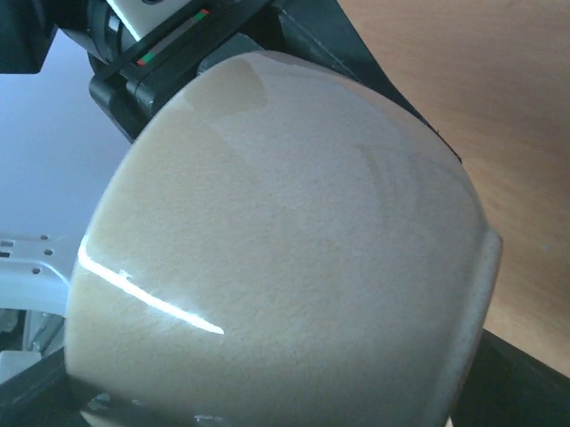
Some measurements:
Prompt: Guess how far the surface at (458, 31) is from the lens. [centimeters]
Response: The depth is 34.4 cm.

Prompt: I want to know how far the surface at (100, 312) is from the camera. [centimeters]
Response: Close to 5.6 cm.

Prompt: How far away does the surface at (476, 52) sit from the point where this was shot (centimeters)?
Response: 32.1 cm from the camera.

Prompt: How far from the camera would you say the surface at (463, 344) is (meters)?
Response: Around 0.063 m.

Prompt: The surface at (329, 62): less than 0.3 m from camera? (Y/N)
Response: Y

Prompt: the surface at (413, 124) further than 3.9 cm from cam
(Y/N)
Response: Y

